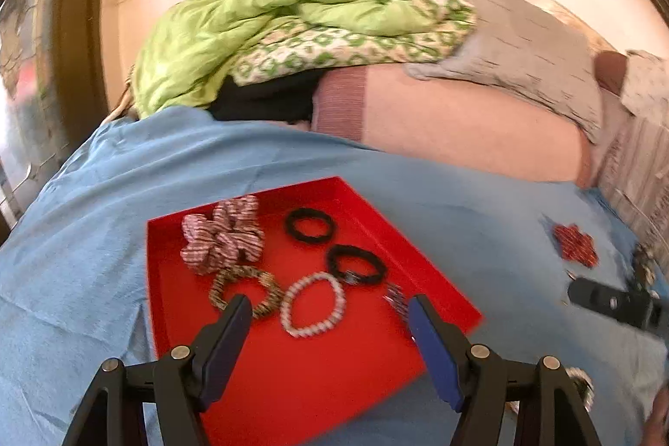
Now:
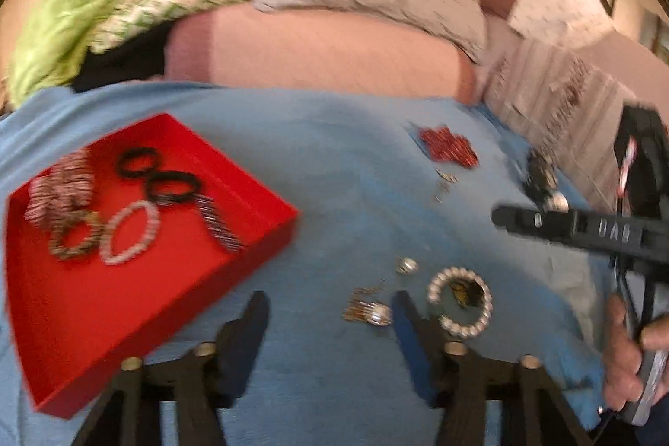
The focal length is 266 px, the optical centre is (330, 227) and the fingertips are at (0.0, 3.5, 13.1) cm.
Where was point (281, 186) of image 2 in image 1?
[459, 282]
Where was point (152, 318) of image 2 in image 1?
[359, 411]
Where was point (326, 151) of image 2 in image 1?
[483, 243]
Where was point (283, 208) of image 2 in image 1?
[470, 309]
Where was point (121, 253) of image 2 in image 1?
[304, 327]
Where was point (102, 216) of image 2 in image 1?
[276, 279]
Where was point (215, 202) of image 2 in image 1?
[399, 289]
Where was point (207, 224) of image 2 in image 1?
[401, 317]
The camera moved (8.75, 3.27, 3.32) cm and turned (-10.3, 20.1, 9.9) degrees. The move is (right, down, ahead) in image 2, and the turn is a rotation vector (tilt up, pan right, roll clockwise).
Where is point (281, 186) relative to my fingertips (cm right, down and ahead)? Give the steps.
Same point in image 1: (459, 282)
Lens distortion: too large to triangulate
Depth ≈ 26.4 cm
Right of the camera ≈ -5.0 cm
Down from the camera ≈ -4.2 cm
From the fingertips = (right, down, depth) - fingertips = (-5.0, -4.2, 26.4) - (0.0, 3.5, 13.1) = (-5.0, -7.7, 13.3) cm
Between the fingers? no
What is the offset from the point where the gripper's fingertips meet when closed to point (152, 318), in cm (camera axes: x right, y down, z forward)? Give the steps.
Same point in image 1: (359, 411)
Lens distortion: too large to triangulate
Depth ≈ 11.5 cm
Right of the camera ≈ -9.8 cm
Down from the camera ≈ 5.0 cm
From the fingertips = (right, down, depth) - fingertips = (-9.8, 5.0, 11.5) - (0.0, 3.5, 13.1) = (-9.8, 1.5, -1.6) cm
Between the fingers? no
